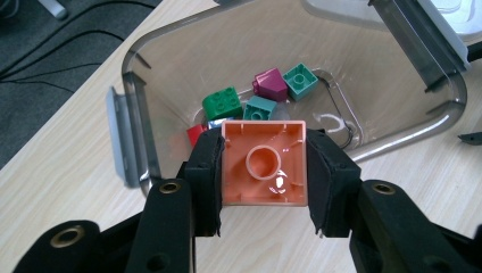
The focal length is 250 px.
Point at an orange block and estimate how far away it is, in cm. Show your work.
Position in the image: (265, 145)
Edge pixels: (264, 121), (264, 204)
Size in the image = 204 - 121 = 83 px
Physical size ≈ 3.2 cm
Depth = focal length × physical size / size in the image = 250 × 3.2 / 83 = 9.6 cm
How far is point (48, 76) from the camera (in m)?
1.216
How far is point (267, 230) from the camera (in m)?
0.276
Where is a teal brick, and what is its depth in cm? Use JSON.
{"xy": [301, 81], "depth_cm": 30.6}
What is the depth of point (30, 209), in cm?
32.3
